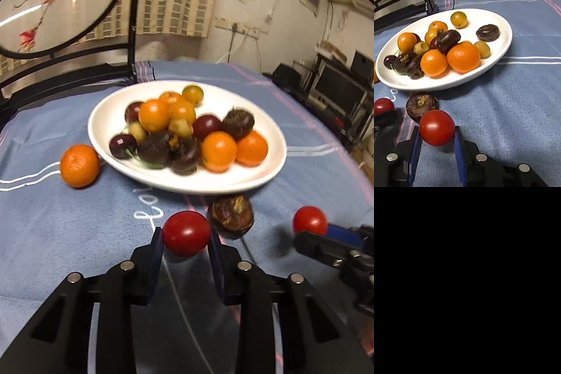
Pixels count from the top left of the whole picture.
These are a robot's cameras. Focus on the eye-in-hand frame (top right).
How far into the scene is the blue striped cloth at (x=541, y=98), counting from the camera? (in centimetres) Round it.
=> Roughly 16cm from the viewpoint.
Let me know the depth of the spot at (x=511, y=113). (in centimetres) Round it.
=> 16cm.
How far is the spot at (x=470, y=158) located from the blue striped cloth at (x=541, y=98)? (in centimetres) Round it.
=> Around 13cm, point to point.
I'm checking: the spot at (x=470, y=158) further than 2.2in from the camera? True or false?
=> true
